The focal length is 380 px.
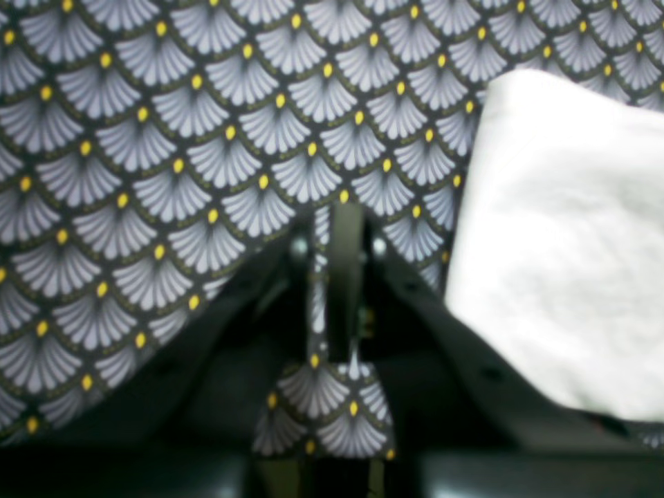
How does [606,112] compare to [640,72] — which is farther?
[640,72]

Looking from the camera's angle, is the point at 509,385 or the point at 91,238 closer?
the point at 509,385

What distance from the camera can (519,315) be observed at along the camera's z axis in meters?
0.179

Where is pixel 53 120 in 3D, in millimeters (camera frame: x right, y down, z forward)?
(-122, -56, 162)

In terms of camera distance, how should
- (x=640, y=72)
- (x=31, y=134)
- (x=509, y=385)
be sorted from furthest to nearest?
(x=640, y=72) > (x=31, y=134) > (x=509, y=385)

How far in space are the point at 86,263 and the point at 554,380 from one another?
22.2 centimetres

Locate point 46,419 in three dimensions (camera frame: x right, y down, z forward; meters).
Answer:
(-0.121, 0.072, 0.155)

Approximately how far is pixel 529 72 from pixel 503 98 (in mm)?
16

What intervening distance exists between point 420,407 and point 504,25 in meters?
0.209

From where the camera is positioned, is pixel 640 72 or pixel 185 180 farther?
pixel 640 72

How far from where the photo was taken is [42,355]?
0.156 m

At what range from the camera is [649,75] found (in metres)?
0.214

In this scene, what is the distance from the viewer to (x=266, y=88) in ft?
0.586

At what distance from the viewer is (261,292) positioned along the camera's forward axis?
82 mm

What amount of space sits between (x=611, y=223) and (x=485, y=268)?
0.200 ft

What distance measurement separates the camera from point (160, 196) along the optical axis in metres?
0.169

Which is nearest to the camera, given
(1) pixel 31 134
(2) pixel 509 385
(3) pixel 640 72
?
(2) pixel 509 385

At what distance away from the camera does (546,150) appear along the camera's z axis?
0.167m

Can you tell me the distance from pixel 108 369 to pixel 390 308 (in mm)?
138

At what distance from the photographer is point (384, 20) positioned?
0.622 feet

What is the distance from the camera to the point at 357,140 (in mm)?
184

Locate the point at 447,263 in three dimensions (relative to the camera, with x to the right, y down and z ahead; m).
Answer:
(0.058, 0.007, 0.188)

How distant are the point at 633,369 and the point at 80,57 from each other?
0.975 feet
